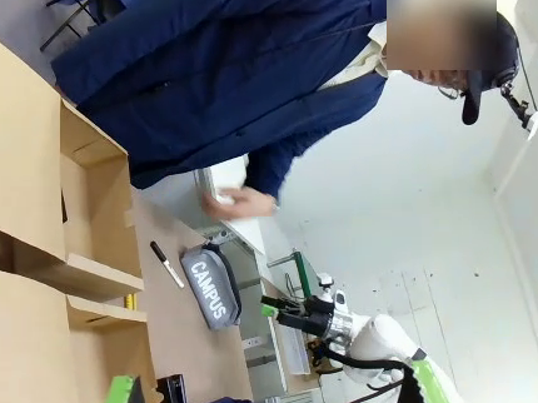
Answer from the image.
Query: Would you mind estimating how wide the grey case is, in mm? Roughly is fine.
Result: 108 mm
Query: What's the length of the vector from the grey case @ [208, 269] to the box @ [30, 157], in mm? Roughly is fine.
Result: 648 mm
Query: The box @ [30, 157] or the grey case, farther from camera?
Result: the grey case
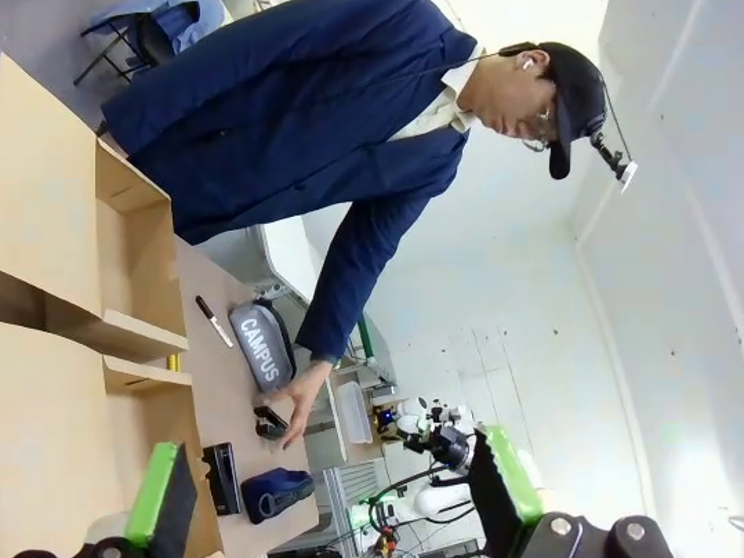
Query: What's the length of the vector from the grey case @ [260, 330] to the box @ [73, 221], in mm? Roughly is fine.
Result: 634 mm
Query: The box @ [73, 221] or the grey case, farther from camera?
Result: the grey case
